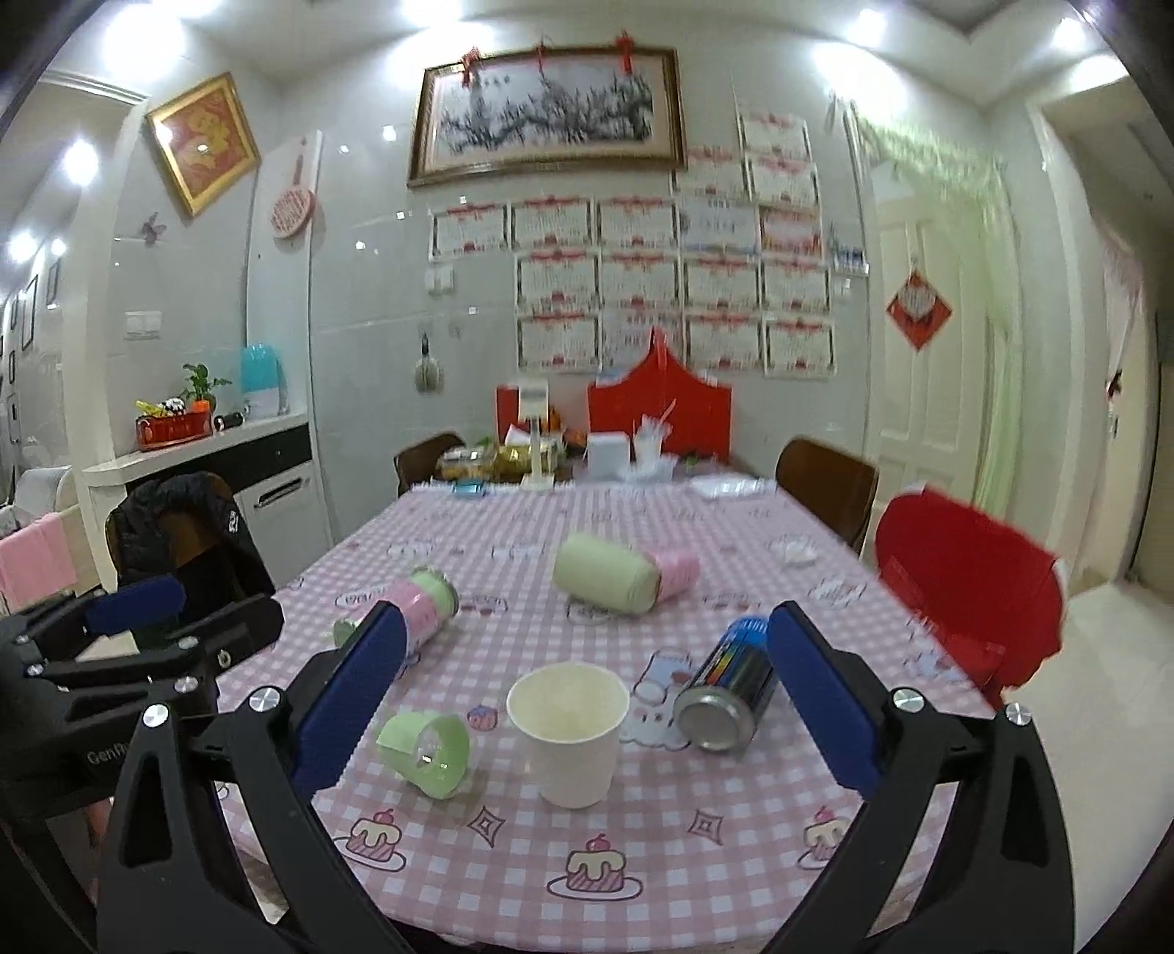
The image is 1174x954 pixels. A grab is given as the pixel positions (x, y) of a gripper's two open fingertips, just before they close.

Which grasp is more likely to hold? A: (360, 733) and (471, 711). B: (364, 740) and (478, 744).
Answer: B

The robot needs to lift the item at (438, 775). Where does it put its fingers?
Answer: [[366, 760], [481, 729]]

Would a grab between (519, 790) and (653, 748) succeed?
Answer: No

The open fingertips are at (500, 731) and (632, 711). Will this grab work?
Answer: Yes

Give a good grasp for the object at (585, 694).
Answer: [[500, 732], [640, 725]]

